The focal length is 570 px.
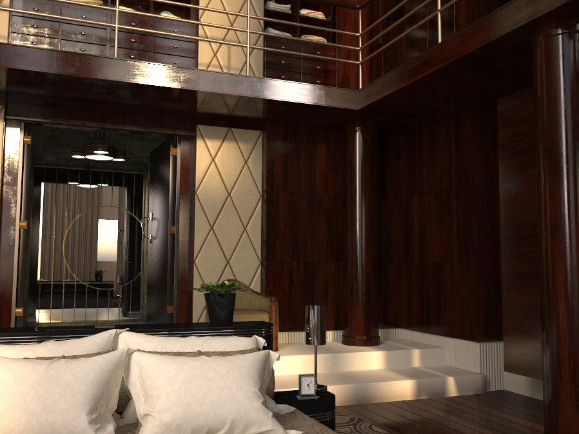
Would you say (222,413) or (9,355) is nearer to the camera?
(222,413)

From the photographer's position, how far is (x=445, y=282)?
4.79 meters

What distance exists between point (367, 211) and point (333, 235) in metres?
0.45

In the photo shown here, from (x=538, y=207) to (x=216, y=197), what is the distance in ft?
8.80

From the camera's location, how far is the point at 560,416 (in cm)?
283

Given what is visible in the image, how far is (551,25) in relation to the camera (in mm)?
2985

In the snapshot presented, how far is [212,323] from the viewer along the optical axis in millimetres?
2644

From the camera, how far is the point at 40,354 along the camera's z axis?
202 cm

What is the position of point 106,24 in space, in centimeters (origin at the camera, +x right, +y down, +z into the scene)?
(-128, -135, 396)

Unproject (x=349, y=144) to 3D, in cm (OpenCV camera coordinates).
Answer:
(52, -63, 499)

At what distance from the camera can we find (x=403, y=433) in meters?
3.25

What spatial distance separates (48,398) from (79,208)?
498cm

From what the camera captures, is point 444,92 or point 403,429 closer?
point 403,429

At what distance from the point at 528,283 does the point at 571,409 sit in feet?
3.03

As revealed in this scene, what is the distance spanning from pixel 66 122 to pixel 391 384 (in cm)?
322

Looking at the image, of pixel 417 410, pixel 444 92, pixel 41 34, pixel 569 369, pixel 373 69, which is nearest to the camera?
pixel 569 369

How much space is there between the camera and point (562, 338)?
285cm

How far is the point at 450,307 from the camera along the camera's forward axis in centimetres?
471

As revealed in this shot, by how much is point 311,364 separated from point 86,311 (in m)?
3.06

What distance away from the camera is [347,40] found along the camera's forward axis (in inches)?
219

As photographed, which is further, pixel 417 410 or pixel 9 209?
pixel 9 209

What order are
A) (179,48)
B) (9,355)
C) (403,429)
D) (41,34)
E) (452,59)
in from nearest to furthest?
1. (9,355)
2. (403,429)
3. (452,59)
4. (41,34)
5. (179,48)

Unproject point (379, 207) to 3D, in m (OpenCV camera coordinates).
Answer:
(0.84, -0.08, 5.39)
